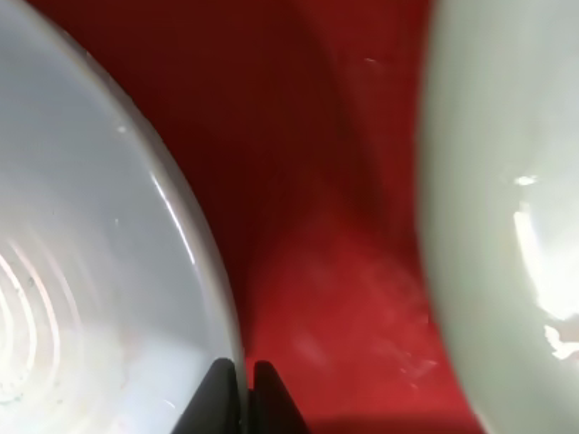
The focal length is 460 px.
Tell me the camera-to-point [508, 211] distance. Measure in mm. 80
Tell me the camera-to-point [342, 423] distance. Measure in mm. 109
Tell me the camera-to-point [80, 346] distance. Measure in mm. 108
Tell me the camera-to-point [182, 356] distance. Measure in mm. 103
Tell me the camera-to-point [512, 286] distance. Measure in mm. 85
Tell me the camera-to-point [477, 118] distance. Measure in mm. 77
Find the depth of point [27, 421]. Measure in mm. 120
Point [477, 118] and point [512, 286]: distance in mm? 30
